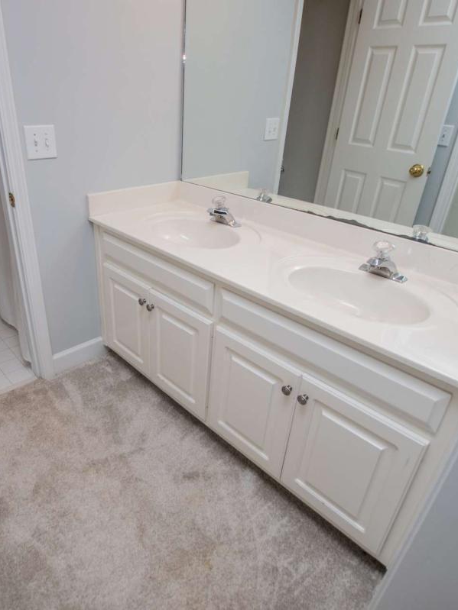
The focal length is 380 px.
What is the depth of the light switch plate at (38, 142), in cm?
148.9
